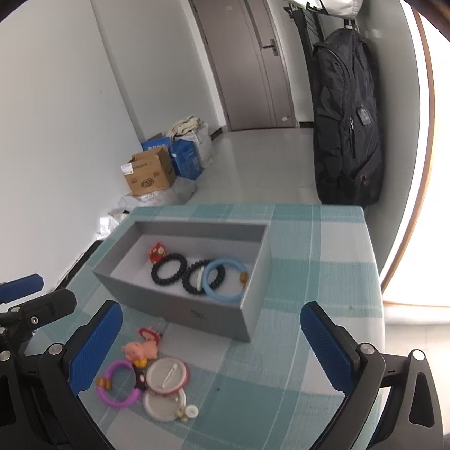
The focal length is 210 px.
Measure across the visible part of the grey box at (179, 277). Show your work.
Actual size ≈ 11.4 cm
Edges: (169, 321), (194, 221)
Size in the image = √((194 − 169)² + (321 − 221)²) = 103 px
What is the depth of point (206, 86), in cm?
198.9
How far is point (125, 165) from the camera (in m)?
1.127
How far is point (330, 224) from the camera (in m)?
0.265
